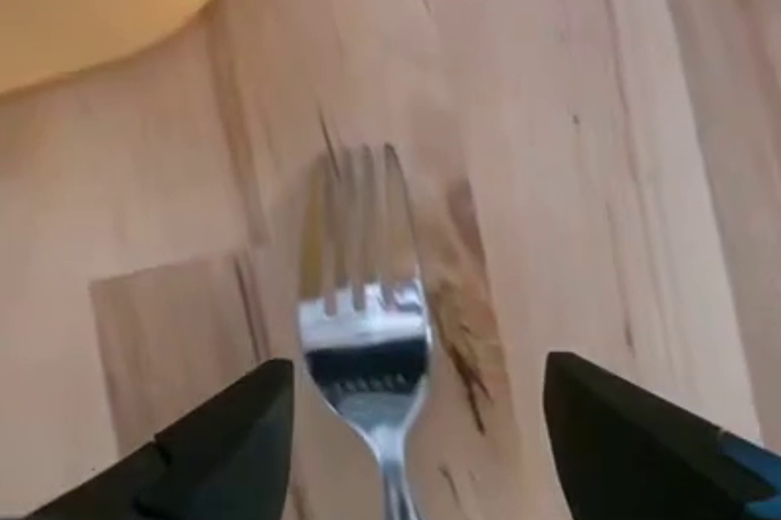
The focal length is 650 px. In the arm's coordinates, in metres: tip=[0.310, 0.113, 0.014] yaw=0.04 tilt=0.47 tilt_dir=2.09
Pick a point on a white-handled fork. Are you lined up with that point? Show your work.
White-handled fork: pixel (368, 341)
Where the gripper would land: (426, 380)
Gap right in the image ≈ -0.010 m
Gap up in the image ≈ 0.006 m
Image right, in the arm's axes = (cos(yaw), sin(yaw)) = (cos(0.04), sin(0.04)) = (0.999, 0.040)
Image up, in the arm's axes = (-sin(yaw), cos(yaw)) = (-0.040, 0.999)
Move = gap right × image right + gap up × image up = -0.010 × (0.999, 0.040) + 0.006 × (-0.040, 0.999) = (-0.010, 0.006) m
Goal = tip + move = (0.310, 0.113) + (-0.010, 0.006) = (0.300, 0.119) m
Length of the move = √((-0.010)² + 0.006²) = 0.012 m
Lined up (within 0.02 m)? 0.012 < 0.02, so yes
